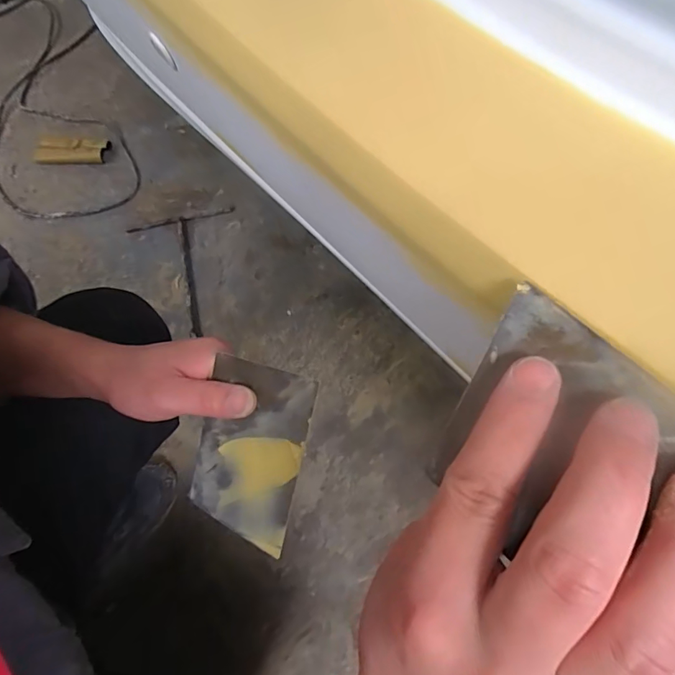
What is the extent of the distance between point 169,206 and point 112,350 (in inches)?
26.26

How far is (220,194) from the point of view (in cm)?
92.9

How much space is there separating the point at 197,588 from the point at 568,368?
647 millimetres

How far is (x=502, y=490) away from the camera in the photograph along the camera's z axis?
0.472 feet

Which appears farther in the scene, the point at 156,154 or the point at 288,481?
the point at 156,154

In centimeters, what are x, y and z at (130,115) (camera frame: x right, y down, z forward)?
(-45.3, -48.6, 103.9)

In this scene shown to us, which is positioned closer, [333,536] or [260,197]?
[333,536]

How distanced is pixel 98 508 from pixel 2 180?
0.791m

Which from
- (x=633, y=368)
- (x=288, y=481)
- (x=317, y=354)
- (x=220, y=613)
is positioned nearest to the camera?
(x=633, y=368)

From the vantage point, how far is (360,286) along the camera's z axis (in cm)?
82.6

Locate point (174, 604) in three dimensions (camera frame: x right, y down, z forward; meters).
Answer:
(-0.219, 0.359, 0.636)

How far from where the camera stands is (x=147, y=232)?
908mm

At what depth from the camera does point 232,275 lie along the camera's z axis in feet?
2.865

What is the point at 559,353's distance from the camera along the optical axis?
0.512 ft

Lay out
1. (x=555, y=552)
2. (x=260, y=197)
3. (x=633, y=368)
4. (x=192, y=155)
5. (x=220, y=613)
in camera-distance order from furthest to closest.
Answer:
(x=192, y=155)
(x=260, y=197)
(x=220, y=613)
(x=633, y=368)
(x=555, y=552)

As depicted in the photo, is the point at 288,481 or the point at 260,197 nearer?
the point at 288,481

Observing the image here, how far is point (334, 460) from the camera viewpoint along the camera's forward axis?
72.3 centimetres

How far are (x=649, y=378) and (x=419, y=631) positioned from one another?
0.343 feet

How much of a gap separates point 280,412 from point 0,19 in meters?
1.534

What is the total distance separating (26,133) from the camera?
102.7cm

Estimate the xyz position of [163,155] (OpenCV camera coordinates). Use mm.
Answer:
(-371, -388, 1008)

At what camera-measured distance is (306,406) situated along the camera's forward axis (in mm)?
309

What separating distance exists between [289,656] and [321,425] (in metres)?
0.311
